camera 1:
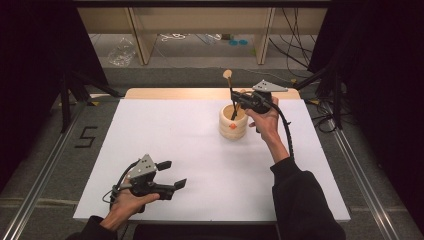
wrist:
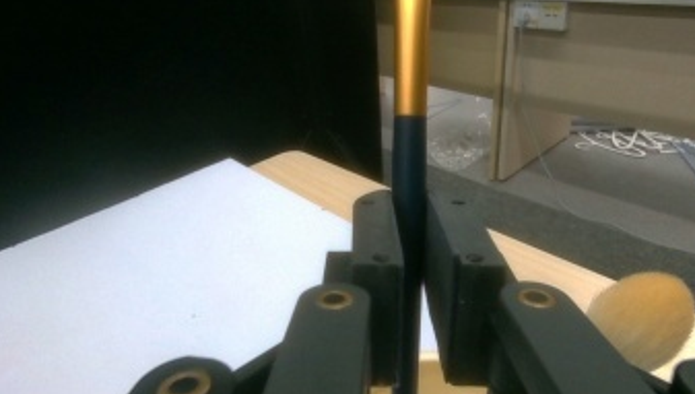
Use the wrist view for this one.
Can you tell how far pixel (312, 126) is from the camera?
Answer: Approximately 1.24 m.
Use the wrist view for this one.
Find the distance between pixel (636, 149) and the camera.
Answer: Approximately 1.81 m.
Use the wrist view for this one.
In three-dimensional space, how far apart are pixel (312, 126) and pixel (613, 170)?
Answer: Approximately 1.22 m.
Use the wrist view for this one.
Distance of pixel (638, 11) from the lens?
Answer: Approximately 1.12 m.
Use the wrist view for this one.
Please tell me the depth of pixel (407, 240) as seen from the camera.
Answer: Approximately 0.09 m.
